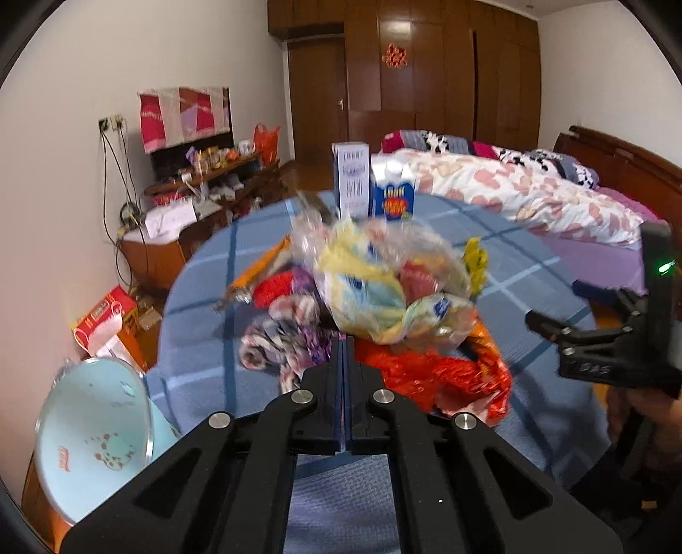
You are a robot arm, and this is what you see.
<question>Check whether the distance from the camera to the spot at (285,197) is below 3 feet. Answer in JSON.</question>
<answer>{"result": false}</answer>
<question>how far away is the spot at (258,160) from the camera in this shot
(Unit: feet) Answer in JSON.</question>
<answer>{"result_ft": 5.9}</answer>
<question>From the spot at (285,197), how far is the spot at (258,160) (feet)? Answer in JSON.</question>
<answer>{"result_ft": 2.2}</answer>
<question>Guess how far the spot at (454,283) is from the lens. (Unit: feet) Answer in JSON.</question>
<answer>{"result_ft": 0.7}</answer>
